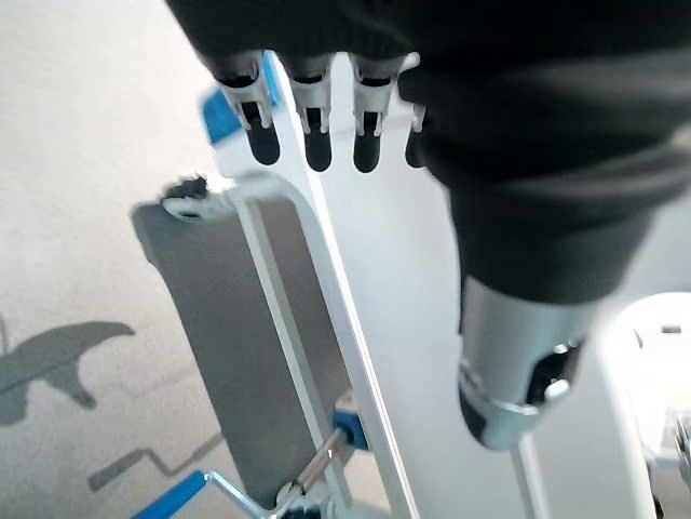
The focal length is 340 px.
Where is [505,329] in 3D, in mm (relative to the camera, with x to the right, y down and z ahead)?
(33, 11, 72)

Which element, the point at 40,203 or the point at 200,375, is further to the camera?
the point at 200,375

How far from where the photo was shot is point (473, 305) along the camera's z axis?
2.95 inches

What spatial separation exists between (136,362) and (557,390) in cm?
68.4

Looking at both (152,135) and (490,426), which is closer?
(490,426)

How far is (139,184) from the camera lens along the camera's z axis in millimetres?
636

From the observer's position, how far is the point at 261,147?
16.7 cm

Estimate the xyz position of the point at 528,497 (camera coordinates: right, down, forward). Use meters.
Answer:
(0.146, 0.180, 0.272)

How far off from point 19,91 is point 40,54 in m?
0.076

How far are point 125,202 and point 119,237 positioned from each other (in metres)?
0.066

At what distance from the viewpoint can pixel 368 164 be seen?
0.609ft

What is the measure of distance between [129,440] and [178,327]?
0.669ft

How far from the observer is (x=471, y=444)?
289 millimetres

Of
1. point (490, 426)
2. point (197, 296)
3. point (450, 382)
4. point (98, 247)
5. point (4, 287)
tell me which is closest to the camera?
point (490, 426)

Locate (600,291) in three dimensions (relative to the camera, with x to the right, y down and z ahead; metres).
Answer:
(0.046, 0.003, 0.062)

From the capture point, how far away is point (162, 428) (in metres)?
0.610

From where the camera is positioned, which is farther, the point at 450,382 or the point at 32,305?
the point at 32,305

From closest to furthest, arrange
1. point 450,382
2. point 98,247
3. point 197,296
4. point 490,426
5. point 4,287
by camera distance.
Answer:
point 490,426, point 450,382, point 4,287, point 98,247, point 197,296

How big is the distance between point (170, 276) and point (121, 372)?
0.612 feet

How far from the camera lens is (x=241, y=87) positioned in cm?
12.2

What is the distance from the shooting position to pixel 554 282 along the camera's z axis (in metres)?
0.061

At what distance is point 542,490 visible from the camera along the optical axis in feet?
0.866

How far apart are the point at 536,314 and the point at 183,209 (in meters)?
0.718
